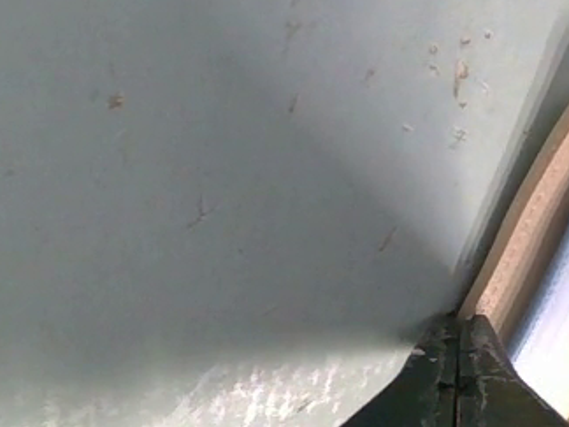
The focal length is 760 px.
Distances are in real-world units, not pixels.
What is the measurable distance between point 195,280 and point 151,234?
0.01 m

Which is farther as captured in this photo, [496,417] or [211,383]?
[211,383]

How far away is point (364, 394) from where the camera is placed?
0.14 meters

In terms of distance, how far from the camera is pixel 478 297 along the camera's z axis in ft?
0.46

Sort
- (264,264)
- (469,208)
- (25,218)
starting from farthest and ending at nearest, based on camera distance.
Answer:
(469,208)
(264,264)
(25,218)

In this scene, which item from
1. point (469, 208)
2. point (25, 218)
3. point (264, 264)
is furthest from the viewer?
point (469, 208)

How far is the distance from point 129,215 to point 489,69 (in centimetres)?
5.7

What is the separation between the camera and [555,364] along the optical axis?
16.3cm

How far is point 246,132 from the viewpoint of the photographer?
0.10m

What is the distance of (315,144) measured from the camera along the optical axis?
10.2 centimetres

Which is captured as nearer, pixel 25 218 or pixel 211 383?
pixel 25 218

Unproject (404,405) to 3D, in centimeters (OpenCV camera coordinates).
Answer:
(1.5, 2.5, 9.6)

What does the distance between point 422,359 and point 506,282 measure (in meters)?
0.04

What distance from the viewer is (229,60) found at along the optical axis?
88 mm

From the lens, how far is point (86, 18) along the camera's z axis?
0.255ft

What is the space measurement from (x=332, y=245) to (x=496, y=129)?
1.34 inches

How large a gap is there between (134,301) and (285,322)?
27 millimetres

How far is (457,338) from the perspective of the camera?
0.13 metres

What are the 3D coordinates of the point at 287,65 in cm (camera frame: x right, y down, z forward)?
(0.1, -1.8, 9.3)

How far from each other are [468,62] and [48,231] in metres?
0.06

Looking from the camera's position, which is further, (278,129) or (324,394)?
(324,394)

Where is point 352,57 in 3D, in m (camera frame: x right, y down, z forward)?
(0.009, -0.020, 0.097)

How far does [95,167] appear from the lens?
0.09 metres
